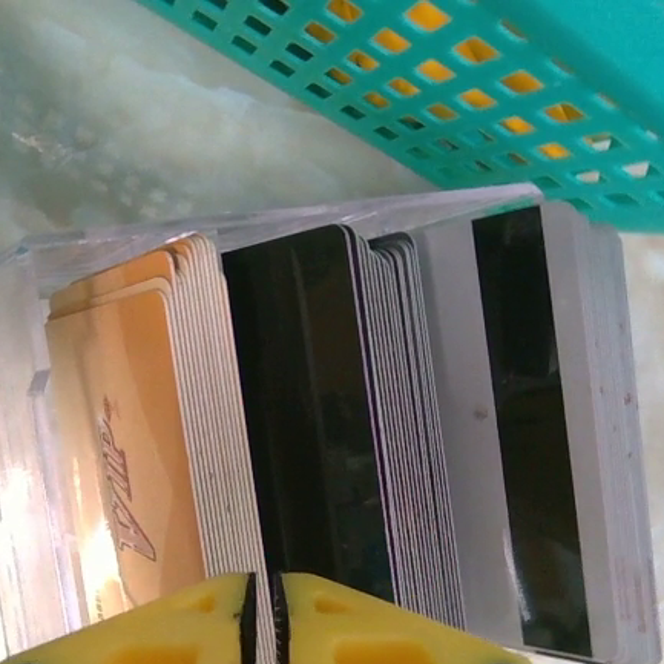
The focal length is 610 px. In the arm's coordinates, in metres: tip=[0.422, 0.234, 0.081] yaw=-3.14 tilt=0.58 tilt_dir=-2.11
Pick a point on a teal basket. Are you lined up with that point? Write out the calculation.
Teal basket: pixel (511, 62)
Where the gripper would land: (179, 516)
Offset right in the picture: about 0.041 m
Offset up in the picture: about 0.089 m
Picture right, in the arm's axes = (cos(yaw), sin(yaw)) = (cos(-3.14), sin(-3.14)) = (-1.000, -0.002)
Picture up, in the arm's axes = (-sin(yaw), cos(yaw)) = (0.002, -1.000)
Move = offset right * picture right + offset up * picture up = 0.041 * (-1.000, -0.002) + 0.089 * (0.002, -1.000) = (-0.041, -0.089) m
Target = tip + move = (0.422, 0.234) + (-0.041, -0.089) = (0.381, 0.145) m
Distance to move = sqrt((-0.041)^2 + (-0.089)^2) = 0.098 m
Lined up (within 0.02 m)? 0.098 >= 0.02, so no
